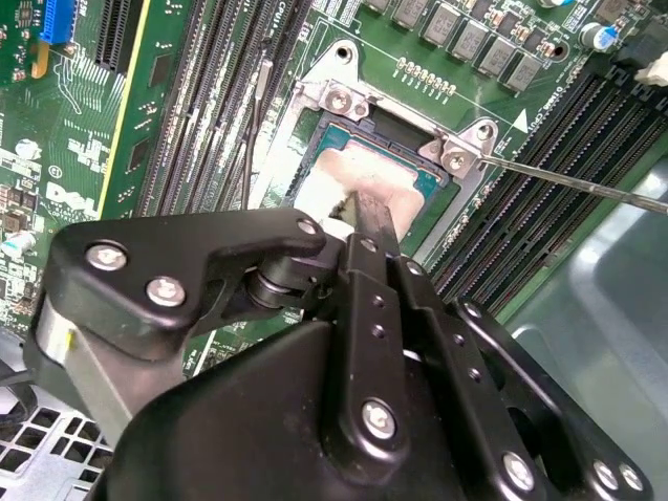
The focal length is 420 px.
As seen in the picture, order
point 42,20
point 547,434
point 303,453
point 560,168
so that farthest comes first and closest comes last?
point 560,168, point 42,20, point 547,434, point 303,453

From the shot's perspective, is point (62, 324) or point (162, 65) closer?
point (62, 324)

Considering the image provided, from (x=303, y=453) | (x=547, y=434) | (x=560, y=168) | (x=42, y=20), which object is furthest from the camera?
(x=560, y=168)

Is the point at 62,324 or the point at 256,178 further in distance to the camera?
the point at 256,178

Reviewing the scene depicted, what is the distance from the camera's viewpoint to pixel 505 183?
0.15m

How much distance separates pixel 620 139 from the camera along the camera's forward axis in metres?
0.14

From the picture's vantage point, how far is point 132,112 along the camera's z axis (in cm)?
12.1

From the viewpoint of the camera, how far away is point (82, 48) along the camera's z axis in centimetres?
13.8

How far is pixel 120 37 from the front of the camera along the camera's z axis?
12.7 cm

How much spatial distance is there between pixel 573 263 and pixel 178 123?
0.17m

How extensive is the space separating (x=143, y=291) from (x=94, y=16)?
114 mm

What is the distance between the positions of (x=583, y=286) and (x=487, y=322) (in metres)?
0.07

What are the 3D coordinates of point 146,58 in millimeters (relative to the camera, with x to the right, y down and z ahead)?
(-52, -54, 114)

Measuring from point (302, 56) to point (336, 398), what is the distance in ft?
0.37

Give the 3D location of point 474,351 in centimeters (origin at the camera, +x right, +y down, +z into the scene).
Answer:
(3.2, 2.3, 9.6)

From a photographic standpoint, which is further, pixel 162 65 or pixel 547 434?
pixel 162 65

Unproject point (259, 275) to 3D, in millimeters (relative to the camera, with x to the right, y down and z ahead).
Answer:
(-20, 7, 112)

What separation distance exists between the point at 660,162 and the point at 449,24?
0.10 meters

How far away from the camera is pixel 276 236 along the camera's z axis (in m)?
0.10

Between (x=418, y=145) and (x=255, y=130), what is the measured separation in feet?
0.19

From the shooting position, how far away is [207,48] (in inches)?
5.30

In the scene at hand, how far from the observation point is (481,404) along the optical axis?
0.08 meters

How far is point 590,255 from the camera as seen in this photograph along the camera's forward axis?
168 mm
